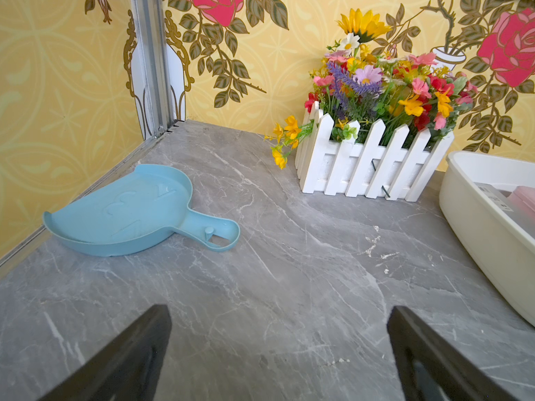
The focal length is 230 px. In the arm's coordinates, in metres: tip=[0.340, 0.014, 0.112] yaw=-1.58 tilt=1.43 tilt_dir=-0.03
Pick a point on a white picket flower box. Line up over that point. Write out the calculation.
White picket flower box: at (348, 168)
Going straight down, the gripper lands: below the picture
Offset right in the picture ~ 0.120 m
Offset up in the picture ~ 0.252 m
Picture right, in the arm's axes = (cos(yaw), sin(yaw)) = (cos(-1.58), sin(-1.58)) = (-0.009, -1.000)
Picture up, in the arm's axes = (-sin(yaw), cos(yaw)) = (1.000, -0.009)
Move = offset right * picture right + offset up * picture up = 0.120 * (-0.009, -1.000) + 0.252 * (1.000, -0.009) = (0.251, -0.122) m
Target = tip + move = (0.340, 0.014) + (0.251, -0.122) = (0.591, -0.108) m
Distance to move = sqrt(0.251**2 + (-0.122)**2) = 0.279 m
Lined up already (within 0.02 m)? 0.279 >= 0.02, so no
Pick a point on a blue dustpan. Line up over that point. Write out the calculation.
Blue dustpan: at (117, 221)
Going straight down, the gripper lands: below the picture
Offset right in the picture ~ -0.165 m
Offset up in the picture ~ 0.146 m
Picture right, in the arm's axes = (cos(yaw), sin(yaw)) = (cos(-1.58), sin(-1.58)) = (-0.009, -1.000)
Picture up, in the arm's axes = (-sin(yaw), cos(yaw)) = (1.000, -0.009)
Move = offset right * picture right + offset up * picture up = -0.165 * (-0.009, -1.000) + 0.146 * (1.000, -0.009) = (0.147, 0.164) m
Target = tip + move = (0.340, 0.014) + (0.147, 0.164) = (0.487, 0.178) m
Distance to move = sqrt(0.147**2 + 0.164**2) = 0.220 m
Lined up already (within 0.02 m)? 0.220 >= 0.02, so no
